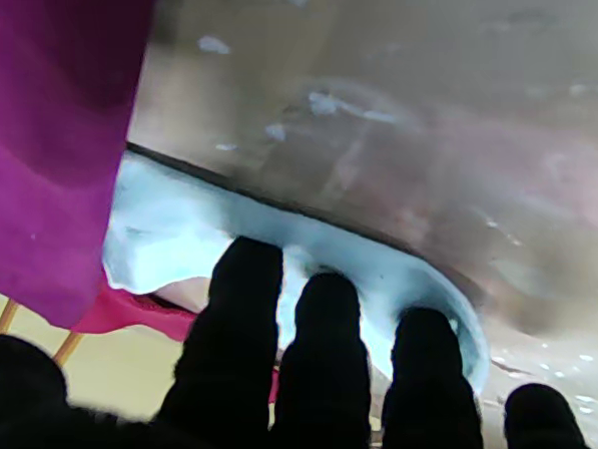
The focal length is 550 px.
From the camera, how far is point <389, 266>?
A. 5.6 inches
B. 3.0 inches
A
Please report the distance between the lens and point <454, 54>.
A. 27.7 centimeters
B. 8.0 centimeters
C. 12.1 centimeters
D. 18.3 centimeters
B
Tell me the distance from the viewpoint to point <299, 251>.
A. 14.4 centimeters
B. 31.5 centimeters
A
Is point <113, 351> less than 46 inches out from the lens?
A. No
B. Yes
B
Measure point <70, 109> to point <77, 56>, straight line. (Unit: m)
0.021 meters
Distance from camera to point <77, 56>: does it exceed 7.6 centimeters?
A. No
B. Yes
B
